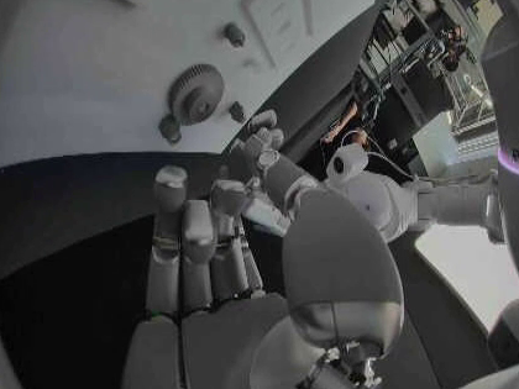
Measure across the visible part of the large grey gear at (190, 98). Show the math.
True size: about 5.6 cm
Opposite edges: (173, 116), (218, 72)
Apparent size = sqrt((218 - 173)^2 + (116 - 72)^2) = 63 px
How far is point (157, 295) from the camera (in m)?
0.073
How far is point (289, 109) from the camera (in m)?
0.410
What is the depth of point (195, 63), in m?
0.125
